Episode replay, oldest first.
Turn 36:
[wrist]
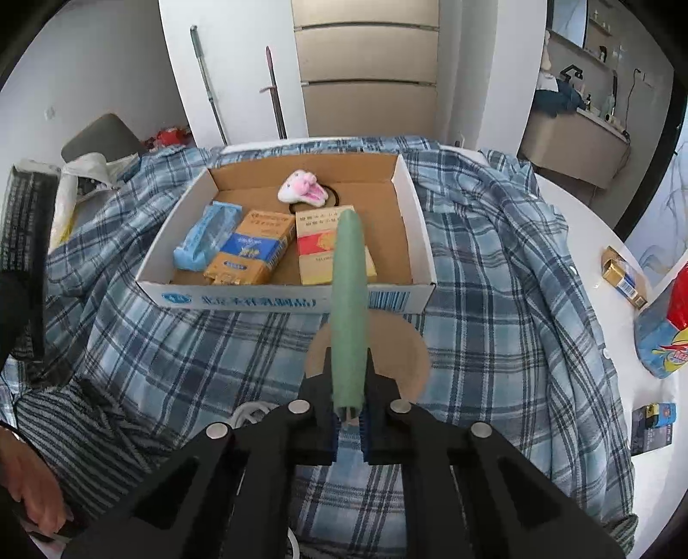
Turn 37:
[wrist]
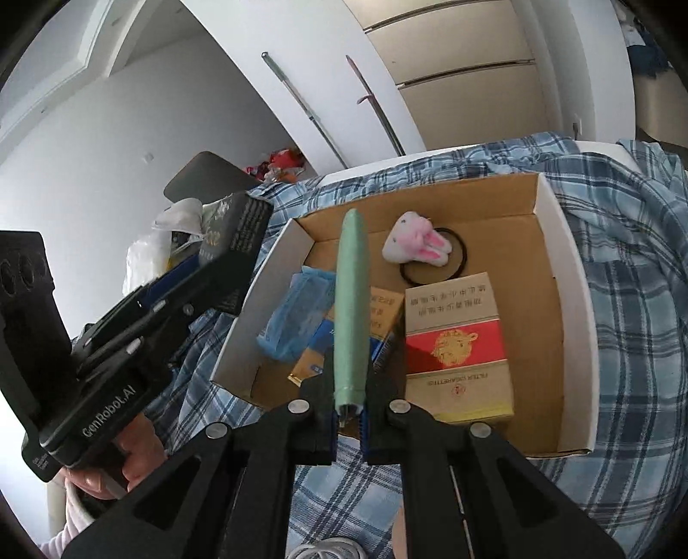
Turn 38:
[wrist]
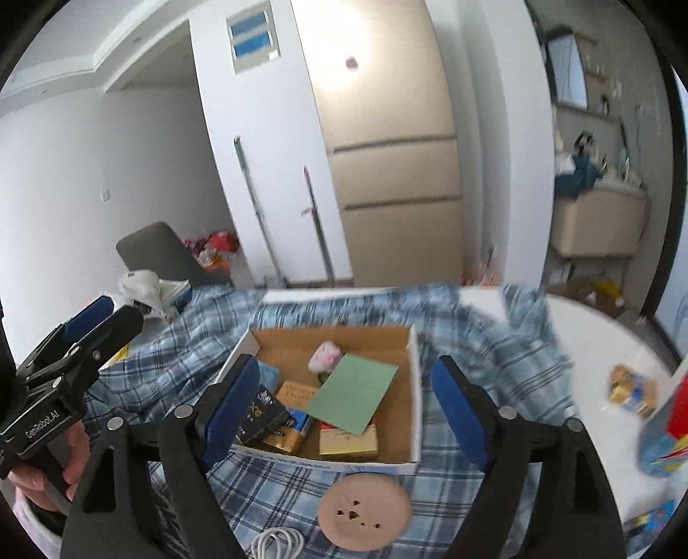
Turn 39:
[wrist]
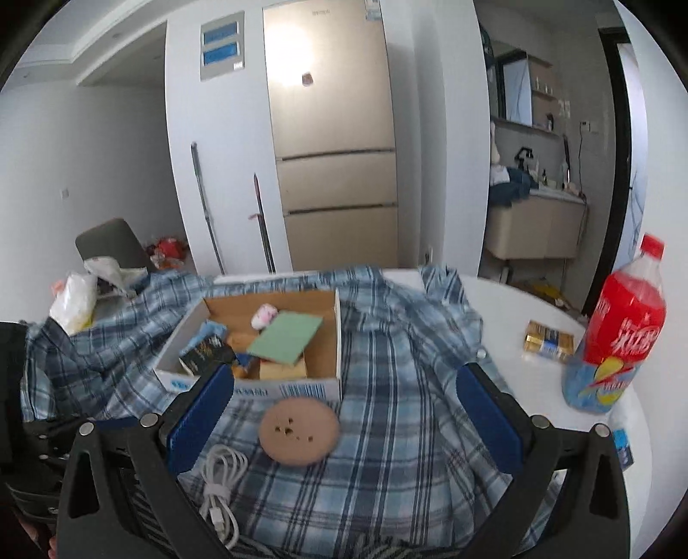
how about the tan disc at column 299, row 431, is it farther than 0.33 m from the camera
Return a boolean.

False

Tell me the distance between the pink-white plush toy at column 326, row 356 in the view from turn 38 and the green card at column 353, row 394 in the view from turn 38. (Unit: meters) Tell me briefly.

0.073 m or so.

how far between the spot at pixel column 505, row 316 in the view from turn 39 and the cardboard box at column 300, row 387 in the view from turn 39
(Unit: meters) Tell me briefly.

Best guess: 0.341 m.

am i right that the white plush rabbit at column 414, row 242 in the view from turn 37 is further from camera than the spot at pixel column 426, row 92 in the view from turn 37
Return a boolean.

False

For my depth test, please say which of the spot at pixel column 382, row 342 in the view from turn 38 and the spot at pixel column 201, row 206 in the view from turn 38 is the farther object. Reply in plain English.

The spot at pixel column 201, row 206 in the view from turn 38.

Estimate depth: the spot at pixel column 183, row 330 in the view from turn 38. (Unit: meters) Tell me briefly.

0.429 m or so.

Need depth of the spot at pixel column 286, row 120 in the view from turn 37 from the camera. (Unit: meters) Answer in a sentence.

The depth is 1.472 m.

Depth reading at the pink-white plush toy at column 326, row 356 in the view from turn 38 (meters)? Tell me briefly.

0.325 m from the camera.

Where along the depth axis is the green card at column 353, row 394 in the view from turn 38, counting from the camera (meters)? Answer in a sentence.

I'd say 0.266 m.

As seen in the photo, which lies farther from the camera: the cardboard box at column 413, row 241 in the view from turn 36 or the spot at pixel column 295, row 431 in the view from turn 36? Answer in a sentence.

The cardboard box at column 413, row 241 in the view from turn 36 lies farther out.

